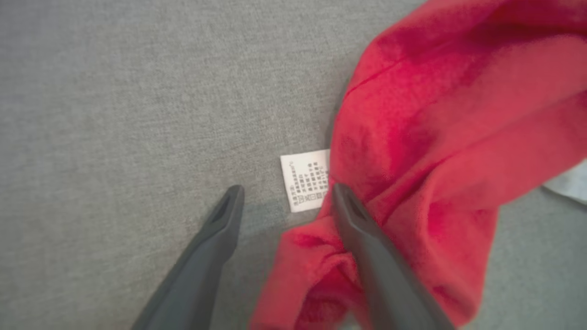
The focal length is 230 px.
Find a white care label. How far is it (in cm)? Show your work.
Location: (306, 179)
Endpoints: (304, 152), (311, 209)
Size in the image = sqrt((311 - 304)**2 + (209 - 152)**2) = 57 px
True size ~ 2.6 cm
Distance from the camera = focal length * true size / size in the image = 230 * 2.6 / 57 = 10.5 cm
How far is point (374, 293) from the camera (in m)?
0.06
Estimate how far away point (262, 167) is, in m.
0.10
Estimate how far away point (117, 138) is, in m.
0.09
